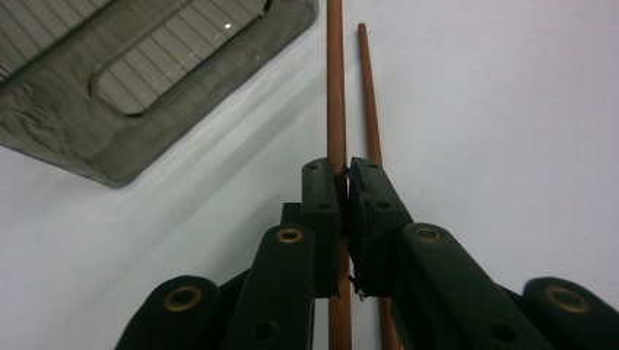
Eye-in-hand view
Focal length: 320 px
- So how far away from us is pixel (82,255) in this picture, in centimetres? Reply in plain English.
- Estimated at 15.3 cm.
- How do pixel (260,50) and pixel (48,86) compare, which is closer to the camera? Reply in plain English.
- Looks like pixel (48,86).
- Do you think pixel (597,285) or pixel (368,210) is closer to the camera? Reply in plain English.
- I'd say pixel (368,210).
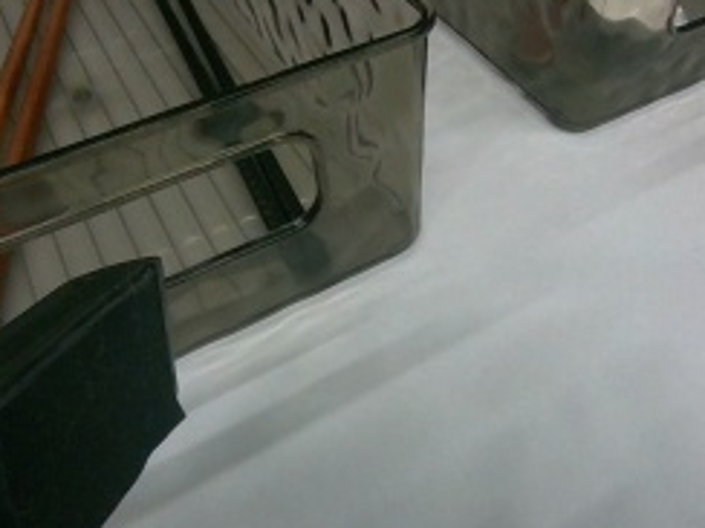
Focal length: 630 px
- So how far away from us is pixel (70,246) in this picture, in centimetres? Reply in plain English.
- Estimated at 20.5 cm.
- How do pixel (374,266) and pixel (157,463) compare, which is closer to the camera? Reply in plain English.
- Looks like pixel (157,463).
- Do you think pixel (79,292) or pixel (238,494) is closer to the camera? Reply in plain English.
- I'd say pixel (79,292).
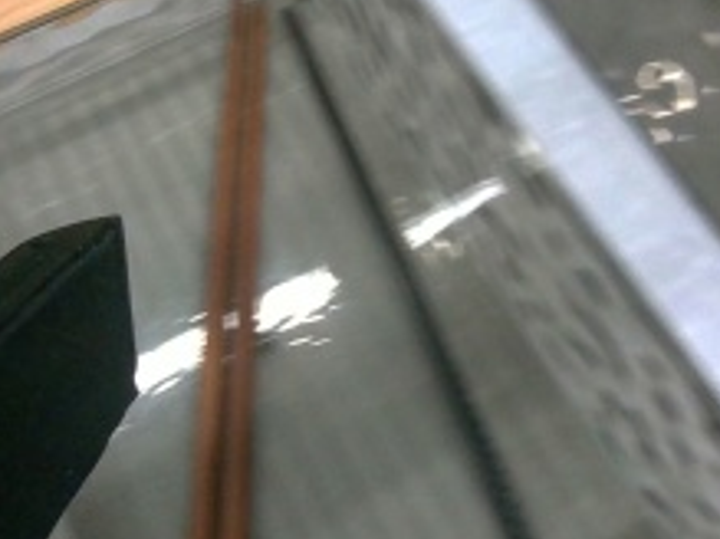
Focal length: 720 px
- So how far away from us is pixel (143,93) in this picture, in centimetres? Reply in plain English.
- Estimated at 25.9 cm.
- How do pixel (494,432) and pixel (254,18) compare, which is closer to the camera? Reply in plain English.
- Looks like pixel (494,432).
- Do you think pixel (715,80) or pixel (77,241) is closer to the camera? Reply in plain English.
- I'd say pixel (77,241).
